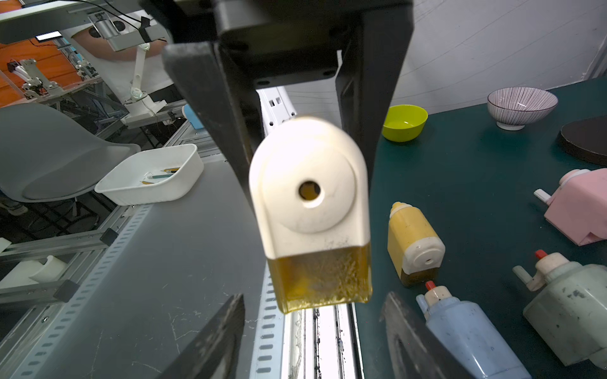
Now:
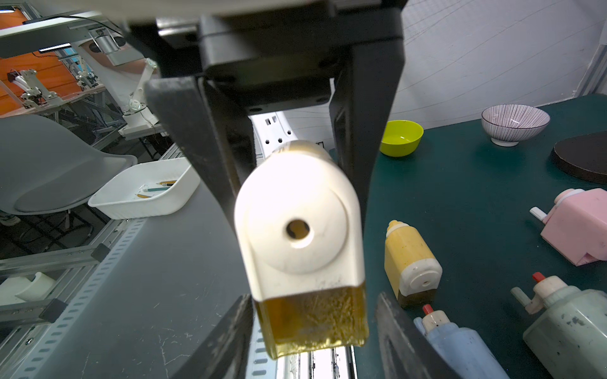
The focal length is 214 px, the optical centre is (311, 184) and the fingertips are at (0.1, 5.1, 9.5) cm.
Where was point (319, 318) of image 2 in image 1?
[326, 279]
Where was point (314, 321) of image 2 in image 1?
[321, 281]
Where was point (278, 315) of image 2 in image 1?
[289, 273]
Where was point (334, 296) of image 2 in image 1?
[340, 260]
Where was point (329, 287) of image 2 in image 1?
[337, 247]
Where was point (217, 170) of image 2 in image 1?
[232, 136]
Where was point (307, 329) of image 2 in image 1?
[315, 287]
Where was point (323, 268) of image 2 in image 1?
[332, 229]
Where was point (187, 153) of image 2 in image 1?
[204, 119]
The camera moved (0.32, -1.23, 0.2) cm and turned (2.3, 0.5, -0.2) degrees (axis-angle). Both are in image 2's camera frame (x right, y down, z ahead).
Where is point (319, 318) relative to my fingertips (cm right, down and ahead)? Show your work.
Match in image 1: (326, 279)
Lens distortion: small, but non-square pixels can throw off triangulation
Estimated depth: about 8.4 cm
Right of the camera: about 0.3 cm
Down from the camera: about 4.9 cm
Offset = (right, down, depth) - fingertips = (0.3, 4.9, 8.4) - (0.1, 5.1, 9.5) = (0.2, -0.2, -1.1) cm
Would the fingertips close on that exact spot? yes
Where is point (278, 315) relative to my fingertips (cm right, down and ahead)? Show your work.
Match in image 1: (289, 273)
Lens distortion: small, but non-square pixels can throw off triangulation
Estimated depth: about 8.3 cm
Right of the camera: about -1.3 cm
Down from the camera: about 4.8 cm
Offset = (right, down, depth) - fingertips = (-1.3, 4.8, 8.3) - (0.1, 5.1, 9.5) = (-1.4, -0.3, -1.2) cm
Would the fingertips close on that exact spot? yes
